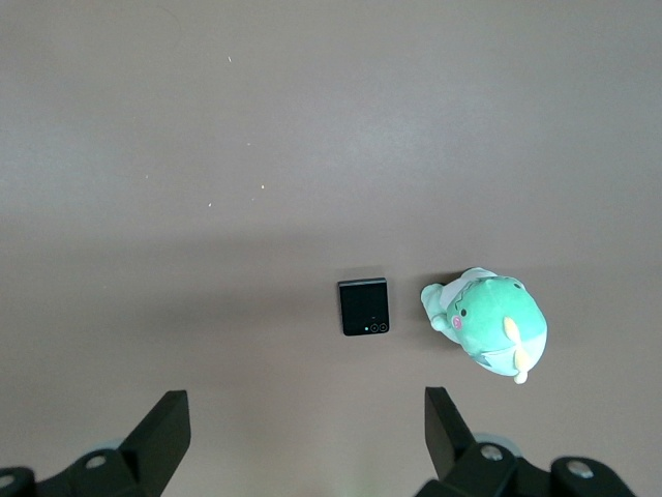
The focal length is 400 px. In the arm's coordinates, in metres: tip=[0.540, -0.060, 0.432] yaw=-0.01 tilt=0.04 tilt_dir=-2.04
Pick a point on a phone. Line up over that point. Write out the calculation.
Phone: pixel (364, 297)
Spot straight below the gripper: (328, 246)
Gap right in the image ~ 0.052 m
Gap up in the image ~ -0.076 m
Image right, in the arm's axes = (cos(yaw), sin(yaw)) = (cos(-0.01), sin(-0.01)) = (1.000, -0.010)
Image up, in the arm's axes = (-sin(yaw), cos(yaw)) = (0.010, 1.000)
Move = gap right * image right + gap up * image up = 0.052 * (1.000, -0.010) + (-0.076) * (0.010, 1.000) = (0.051, -0.077) m
Goal = tip + move = (0.540, -0.060) + (0.051, -0.077) = (0.591, -0.137) m
Length of the move = sqrt(0.051**2 + (-0.077)**2) = 0.092 m
Lined up to begin with (within 0.02 m)? 0.092 >= 0.02, so no
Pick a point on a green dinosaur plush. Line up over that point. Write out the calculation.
Green dinosaur plush: pixel (486, 311)
Spot straight below the gripper: (328, 246)
Gap right in the image ~ 0.174 m
Gap up in the image ~ -0.049 m
Image right, in the arm's axes = (cos(yaw), sin(yaw)) = (cos(-0.01), sin(-0.01)) = (1.000, -0.010)
Image up, in the arm's axes = (-sin(yaw), cos(yaw)) = (0.010, 1.000)
Move = gap right * image right + gap up * image up = 0.174 * (1.000, -0.010) + (-0.049) * (0.010, 1.000) = (0.174, -0.051) m
Goal = tip + move = (0.540, -0.060) + (0.174, -0.051) = (0.714, -0.111) m
Length of the move = sqrt(0.174**2 + (-0.051)**2) = 0.181 m
Lined up to begin with (within 0.02 m)? 0.181 >= 0.02, so no
